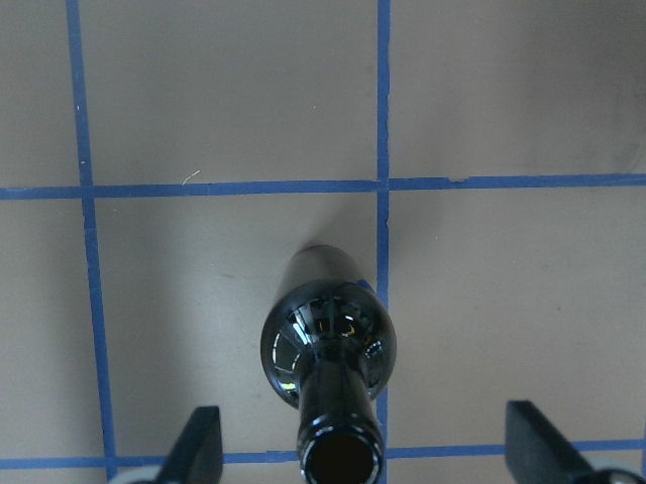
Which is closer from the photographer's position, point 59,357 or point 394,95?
point 394,95

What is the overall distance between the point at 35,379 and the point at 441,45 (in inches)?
17.31

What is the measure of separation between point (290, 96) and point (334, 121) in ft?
0.13

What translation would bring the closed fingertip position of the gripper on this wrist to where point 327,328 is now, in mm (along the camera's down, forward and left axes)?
(-17, 66, 12)

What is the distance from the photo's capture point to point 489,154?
1.253 ft

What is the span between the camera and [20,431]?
0.41 m

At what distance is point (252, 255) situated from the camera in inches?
15.32

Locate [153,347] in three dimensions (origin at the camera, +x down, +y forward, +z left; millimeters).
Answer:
(93, 399, 150)

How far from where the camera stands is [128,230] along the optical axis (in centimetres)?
38.4

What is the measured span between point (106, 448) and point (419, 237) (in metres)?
0.33

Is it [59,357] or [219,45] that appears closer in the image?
[219,45]

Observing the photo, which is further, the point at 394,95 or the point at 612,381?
the point at 612,381

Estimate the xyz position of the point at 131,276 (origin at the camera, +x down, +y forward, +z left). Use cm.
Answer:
(3.1, 38.9, 16.5)

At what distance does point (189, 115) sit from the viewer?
37.2cm

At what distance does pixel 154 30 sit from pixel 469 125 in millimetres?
260

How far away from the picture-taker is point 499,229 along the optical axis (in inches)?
15.39

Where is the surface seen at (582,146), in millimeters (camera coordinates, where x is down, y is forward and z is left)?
(-76, 383, -209)

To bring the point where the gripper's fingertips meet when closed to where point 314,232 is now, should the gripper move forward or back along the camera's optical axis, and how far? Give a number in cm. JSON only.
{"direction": "forward", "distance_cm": 22.8}

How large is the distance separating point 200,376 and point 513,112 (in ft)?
1.13

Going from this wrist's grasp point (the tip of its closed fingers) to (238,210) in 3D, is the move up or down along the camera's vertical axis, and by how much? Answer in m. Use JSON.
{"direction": "up", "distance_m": 0.084}

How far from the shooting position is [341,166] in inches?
14.98

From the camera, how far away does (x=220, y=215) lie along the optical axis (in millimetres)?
384

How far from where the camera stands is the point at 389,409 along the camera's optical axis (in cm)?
41.2

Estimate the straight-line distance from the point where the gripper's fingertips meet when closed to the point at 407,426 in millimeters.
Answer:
282

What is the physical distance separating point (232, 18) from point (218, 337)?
0.26 m
